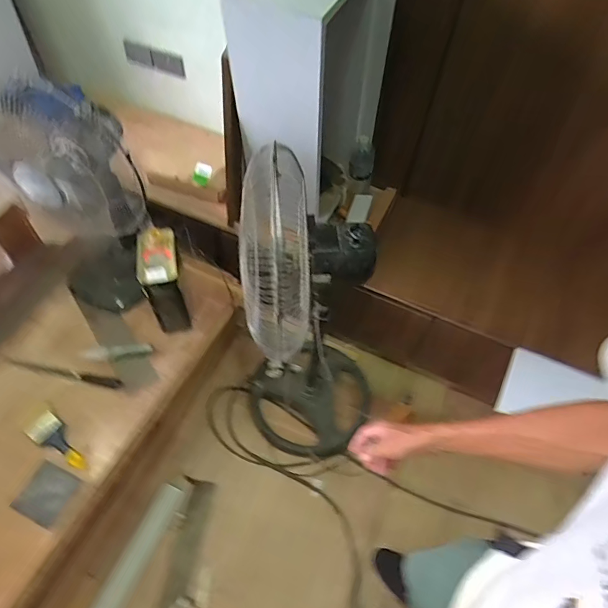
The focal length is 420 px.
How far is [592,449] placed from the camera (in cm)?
44.0

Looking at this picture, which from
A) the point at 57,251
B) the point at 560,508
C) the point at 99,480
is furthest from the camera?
the point at 57,251

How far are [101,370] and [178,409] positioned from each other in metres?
0.31

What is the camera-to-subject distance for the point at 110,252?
1.25 metres

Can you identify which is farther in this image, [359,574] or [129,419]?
[359,574]

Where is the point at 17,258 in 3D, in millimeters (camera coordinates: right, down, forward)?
(-918, -145, 1356)

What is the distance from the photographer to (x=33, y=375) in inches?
42.13

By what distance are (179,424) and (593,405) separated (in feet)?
3.75

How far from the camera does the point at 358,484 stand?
50.38 inches

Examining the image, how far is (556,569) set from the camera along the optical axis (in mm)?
269

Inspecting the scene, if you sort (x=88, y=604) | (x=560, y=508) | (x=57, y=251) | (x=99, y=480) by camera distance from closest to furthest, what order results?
1. (x=99, y=480)
2. (x=88, y=604)
3. (x=560, y=508)
4. (x=57, y=251)

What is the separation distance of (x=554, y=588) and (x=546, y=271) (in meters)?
1.29

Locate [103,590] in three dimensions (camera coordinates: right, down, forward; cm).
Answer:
(-51.9, 74.2, 109.4)

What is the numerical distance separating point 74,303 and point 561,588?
1.26 metres

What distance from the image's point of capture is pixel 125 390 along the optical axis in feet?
3.53

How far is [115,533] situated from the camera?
3.793 feet

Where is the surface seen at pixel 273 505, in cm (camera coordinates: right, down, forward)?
(-9.0, 59.9, 125.6)

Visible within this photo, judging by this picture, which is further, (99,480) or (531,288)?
(531,288)

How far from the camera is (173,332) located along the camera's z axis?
1.16 meters

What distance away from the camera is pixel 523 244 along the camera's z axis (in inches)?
49.99

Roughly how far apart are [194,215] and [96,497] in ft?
2.70

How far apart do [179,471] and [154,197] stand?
857 mm
